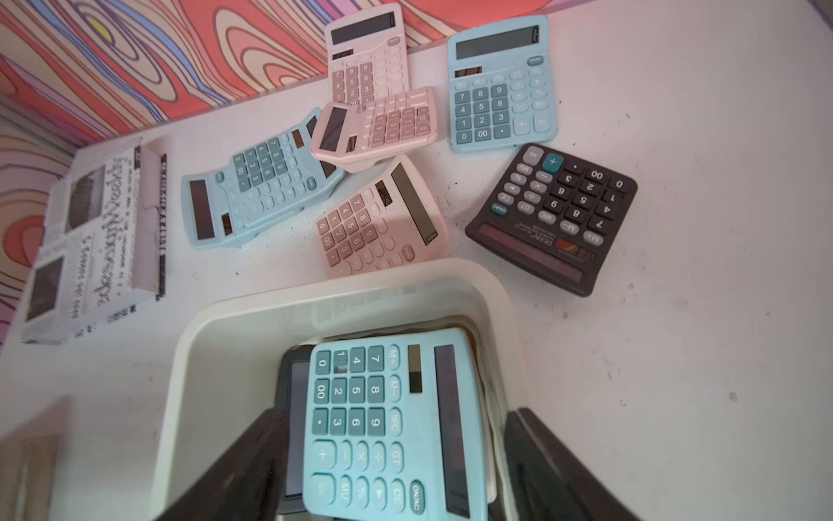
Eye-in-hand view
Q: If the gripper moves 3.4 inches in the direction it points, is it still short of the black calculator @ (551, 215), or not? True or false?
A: True
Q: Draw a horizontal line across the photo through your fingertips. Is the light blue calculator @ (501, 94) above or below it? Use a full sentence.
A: In the photo, the light blue calculator @ (501, 94) is above the fingertips.
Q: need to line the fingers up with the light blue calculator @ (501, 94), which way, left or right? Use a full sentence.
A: From the hand's current position, the light blue calculator @ (501, 94) is to the right.
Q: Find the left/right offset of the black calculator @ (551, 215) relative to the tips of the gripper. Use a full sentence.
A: I need to move sideways to line up with the black calculator @ (551, 215), and the move is 5.6 inches to the right.
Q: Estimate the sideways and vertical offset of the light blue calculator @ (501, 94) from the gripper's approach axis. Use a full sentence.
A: To center the light blue calculator @ (501, 94) on the tool axis, the gripper moves 4.6 inches to the right and 3.8 inches up.
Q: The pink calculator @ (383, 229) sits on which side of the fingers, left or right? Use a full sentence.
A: To line up with the pink calculator @ (383, 229), the gripper must shift left.
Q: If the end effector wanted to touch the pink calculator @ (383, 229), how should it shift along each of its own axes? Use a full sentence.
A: Using the gripper's own axes, the move from the fingertips to the pink calculator @ (383, 229) is 0.9 inches to the left, 1.1 inches down and 9.5 inches forward.
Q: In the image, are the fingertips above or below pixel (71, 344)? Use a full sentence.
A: In the image, the fingertips are below pixel (71, 344).
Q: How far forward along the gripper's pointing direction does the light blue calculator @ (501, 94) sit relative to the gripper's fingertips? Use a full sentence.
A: Projected onto the approach axis, the distance from the fingertips to the light blue calculator @ (501, 94) comes to 13.1 inches.
